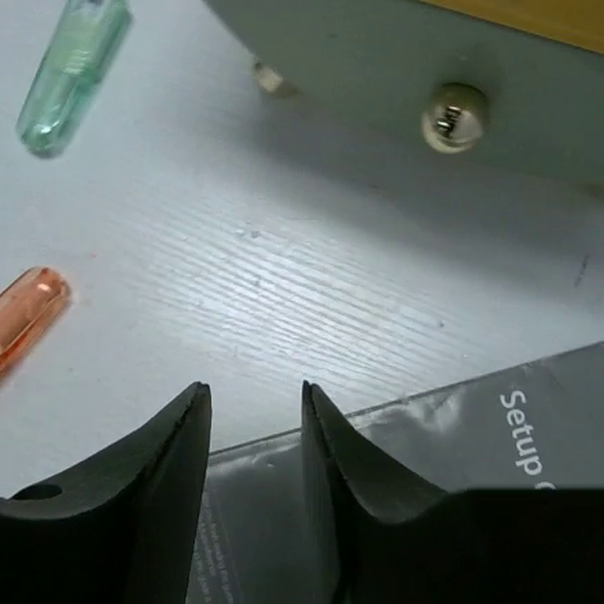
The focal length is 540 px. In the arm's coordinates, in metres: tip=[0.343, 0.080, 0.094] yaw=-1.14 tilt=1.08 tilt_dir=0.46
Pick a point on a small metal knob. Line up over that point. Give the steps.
Small metal knob: at (456, 117)
Where the gripper would land: (272, 412)
Error right in the picture ≈ 0.063 m
Error up in the picture ≈ 0.092 m
Picture right, in the arm's axes = (cos(yaw), sin(yaw)) = (cos(-1.14), sin(-1.14)) = (0.418, -0.909)
Picture up, in the arm's axes = (-sin(yaw), cos(yaw)) = (0.909, 0.418)
Move = error right * picture right + error up * picture up = 0.063 * (0.418, -0.909) + 0.092 * (0.909, 0.418) = (0.110, -0.019) m
New position = tip + move = (0.343, 0.080) + (0.110, -0.019) = (0.453, 0.061) m
Length of the move = sqrt(0.110^2 + (-0.019)^2) = 0.112 m
Lined up before moving (within 0.02 m)? 0.112 >= 0.02, so no
